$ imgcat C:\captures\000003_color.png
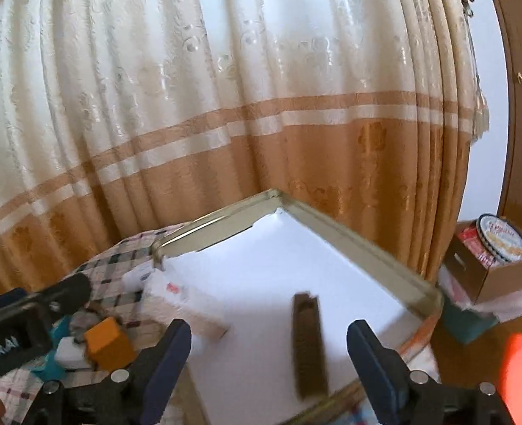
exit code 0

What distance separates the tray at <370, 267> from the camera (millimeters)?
233

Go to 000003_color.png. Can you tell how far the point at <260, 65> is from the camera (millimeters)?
425

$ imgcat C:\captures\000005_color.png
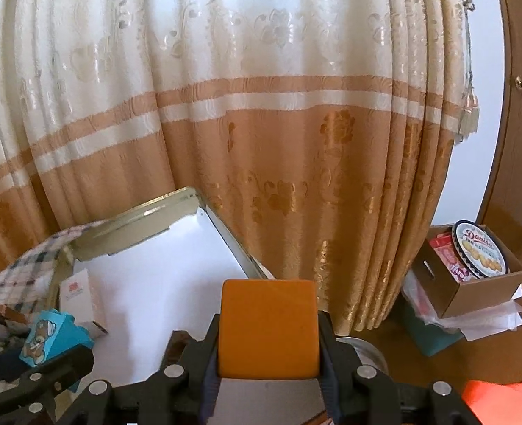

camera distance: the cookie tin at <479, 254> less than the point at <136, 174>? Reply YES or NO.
NO.

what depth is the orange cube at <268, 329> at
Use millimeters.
88

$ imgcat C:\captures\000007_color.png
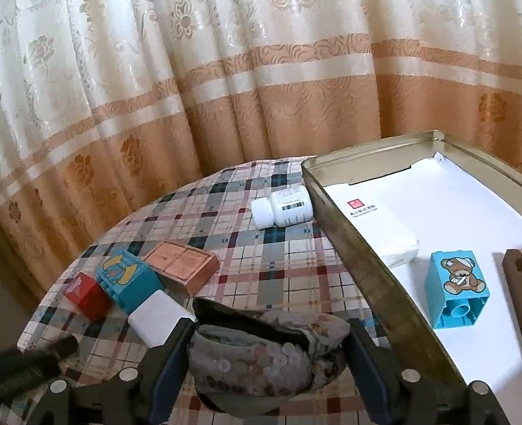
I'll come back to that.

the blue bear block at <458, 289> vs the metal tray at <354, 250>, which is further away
metal tray

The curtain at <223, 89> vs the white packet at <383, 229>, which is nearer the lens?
white packet

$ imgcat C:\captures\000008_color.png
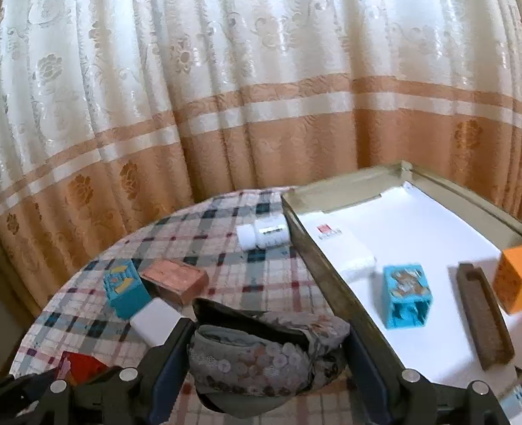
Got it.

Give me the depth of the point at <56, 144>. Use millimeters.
468

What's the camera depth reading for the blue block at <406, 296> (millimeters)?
147

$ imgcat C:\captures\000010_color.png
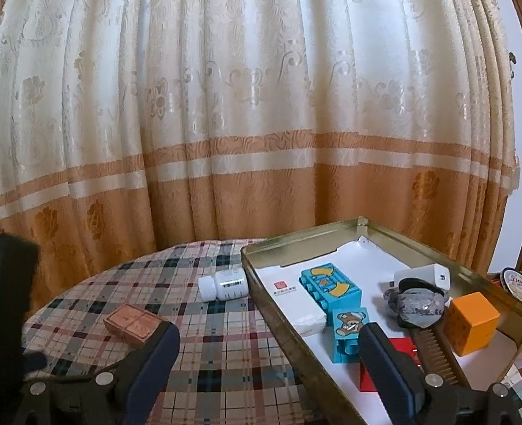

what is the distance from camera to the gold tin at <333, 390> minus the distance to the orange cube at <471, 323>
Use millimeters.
-22

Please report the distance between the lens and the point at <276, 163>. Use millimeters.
455

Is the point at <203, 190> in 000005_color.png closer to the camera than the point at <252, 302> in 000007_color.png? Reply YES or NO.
NO.

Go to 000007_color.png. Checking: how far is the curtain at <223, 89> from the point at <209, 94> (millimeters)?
26

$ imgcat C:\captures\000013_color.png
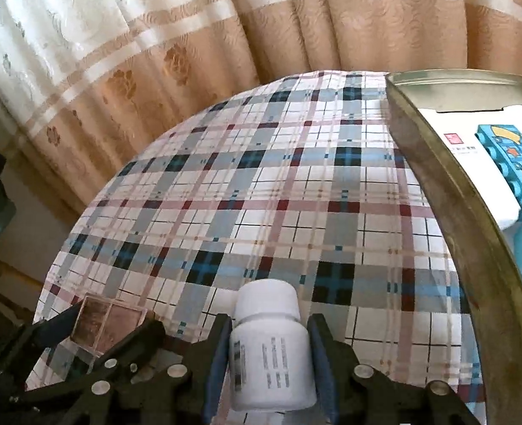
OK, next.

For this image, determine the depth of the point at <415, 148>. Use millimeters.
147

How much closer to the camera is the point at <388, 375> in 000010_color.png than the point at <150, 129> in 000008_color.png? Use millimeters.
459

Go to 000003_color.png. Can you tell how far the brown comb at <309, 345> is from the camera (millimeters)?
177

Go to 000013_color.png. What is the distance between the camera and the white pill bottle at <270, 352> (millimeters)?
84

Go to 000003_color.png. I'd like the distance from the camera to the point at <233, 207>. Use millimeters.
375

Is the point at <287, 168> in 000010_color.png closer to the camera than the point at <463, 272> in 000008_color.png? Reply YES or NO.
NO.

